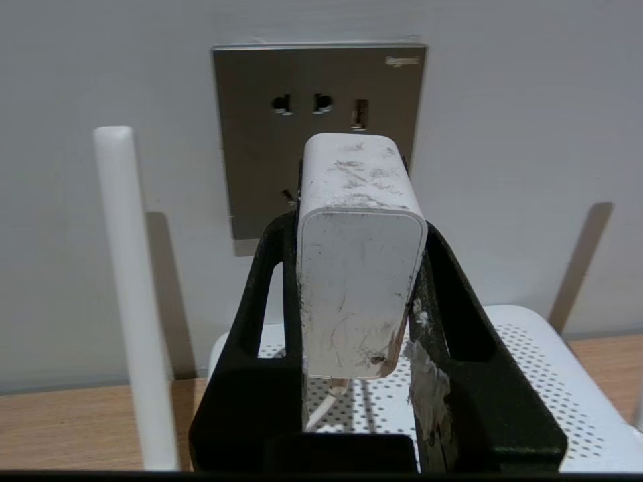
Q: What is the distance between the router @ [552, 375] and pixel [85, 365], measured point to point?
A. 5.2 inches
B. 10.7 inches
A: B. 10.7 inches
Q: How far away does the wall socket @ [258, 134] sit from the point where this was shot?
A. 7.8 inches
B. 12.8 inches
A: A. 7.8 inches
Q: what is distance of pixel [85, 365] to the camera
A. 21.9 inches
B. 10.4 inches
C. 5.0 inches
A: B. 10.4 inches
